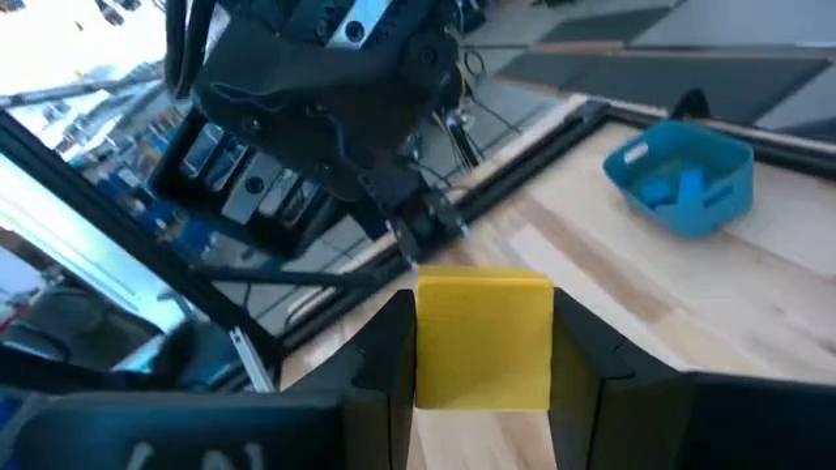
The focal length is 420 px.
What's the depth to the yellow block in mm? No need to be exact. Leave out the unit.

90

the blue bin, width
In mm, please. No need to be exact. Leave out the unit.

175

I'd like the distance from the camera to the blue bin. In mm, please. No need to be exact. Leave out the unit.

517

